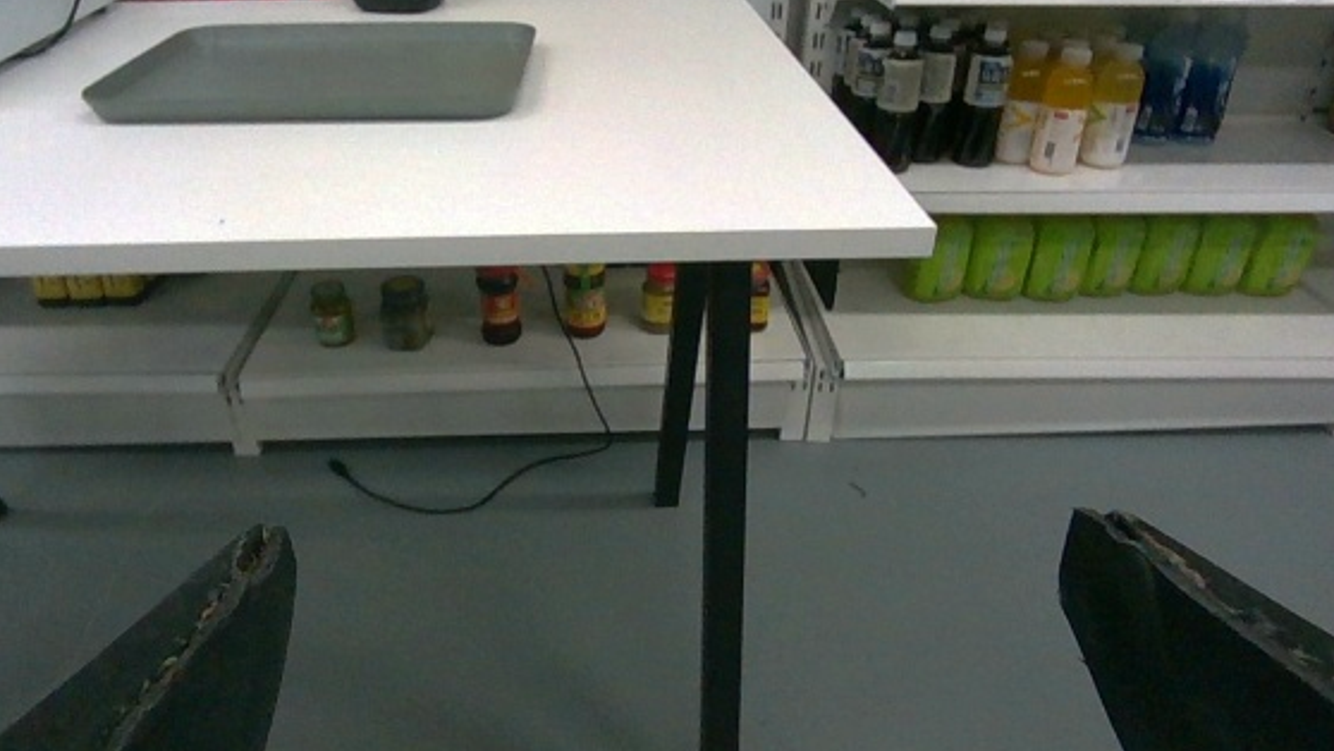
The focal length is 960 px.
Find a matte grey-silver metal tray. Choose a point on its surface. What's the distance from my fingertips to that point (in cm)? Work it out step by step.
Where the fingertips would meet: pixel (674, 552), depth ≈ 10.1 cm
Matte grey-silver metal tray: pixel (457, 89), depth ≈ 81.6 cm
Forward = object depth − fingertip depth = 81.6 − 10.1 = 71.5 cm
Right of the fingertips ≈ -12.1 cm
Down from the fingertips ≈ -23.2 cm
Straight-line distance = √(forward² + right² + down²) = √(71.5² + (-12.1)² + (-23.2)²) = 76.1 cm
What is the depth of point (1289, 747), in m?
0.074
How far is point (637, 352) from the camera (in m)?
1.548
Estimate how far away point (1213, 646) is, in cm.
8.0
